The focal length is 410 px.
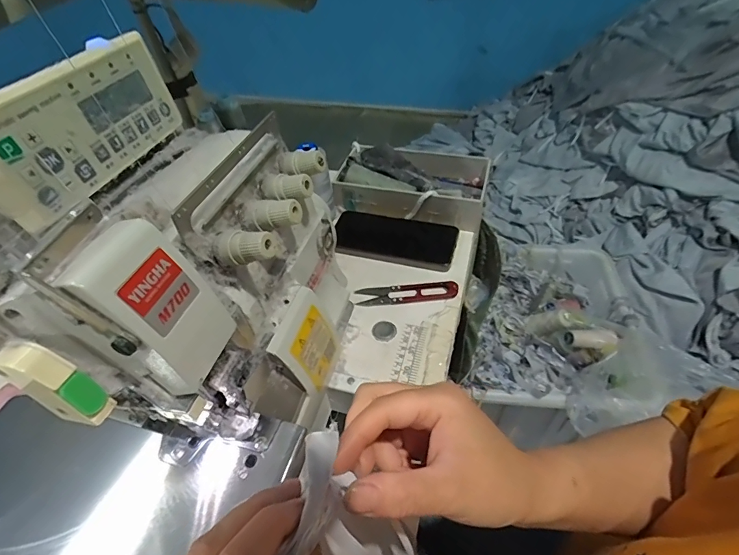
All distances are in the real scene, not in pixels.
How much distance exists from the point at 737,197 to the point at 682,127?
33.0cm

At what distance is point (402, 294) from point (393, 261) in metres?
0.055

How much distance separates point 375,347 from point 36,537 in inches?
11.41

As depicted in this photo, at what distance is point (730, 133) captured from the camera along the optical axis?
1488 mm

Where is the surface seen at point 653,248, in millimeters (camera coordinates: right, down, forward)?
(1016, -103, 1453)

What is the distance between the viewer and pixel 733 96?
1.548m

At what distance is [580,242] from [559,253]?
20.37 inches

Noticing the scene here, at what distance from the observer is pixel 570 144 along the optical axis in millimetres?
1865

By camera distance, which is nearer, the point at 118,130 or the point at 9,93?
the point at 9,93

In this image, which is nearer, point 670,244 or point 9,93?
point 9,93

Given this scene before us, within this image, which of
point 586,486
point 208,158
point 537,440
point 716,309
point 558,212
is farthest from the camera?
point 558,212

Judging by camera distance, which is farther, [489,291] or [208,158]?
[489,291]

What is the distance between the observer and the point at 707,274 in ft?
4.408

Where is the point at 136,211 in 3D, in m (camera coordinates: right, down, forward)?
(-0.140, -0.039, 0.243)

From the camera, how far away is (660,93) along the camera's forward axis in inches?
67.81

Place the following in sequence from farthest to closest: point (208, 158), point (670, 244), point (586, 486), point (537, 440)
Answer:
point (670, 244)
point (537, 440)
point (208, 158)
point (586, 486)

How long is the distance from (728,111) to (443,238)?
164.6 cm

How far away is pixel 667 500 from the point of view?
0.293m

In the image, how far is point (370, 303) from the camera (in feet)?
1.560

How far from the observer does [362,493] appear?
19.8 cm

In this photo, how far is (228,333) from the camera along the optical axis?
0.242 metres

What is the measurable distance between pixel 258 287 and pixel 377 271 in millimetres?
234

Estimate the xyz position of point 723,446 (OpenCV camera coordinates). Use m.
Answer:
(0.232, 0.111, 0.266)
